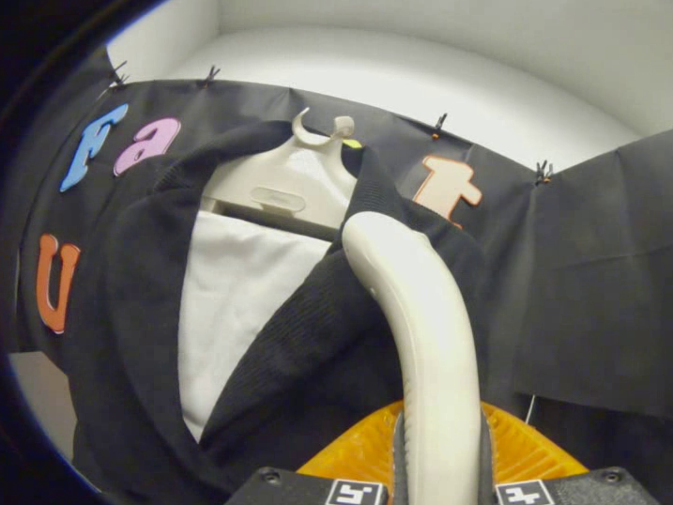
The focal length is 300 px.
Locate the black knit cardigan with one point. (290, 344)
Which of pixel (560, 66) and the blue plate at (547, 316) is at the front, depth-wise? blue plate not found
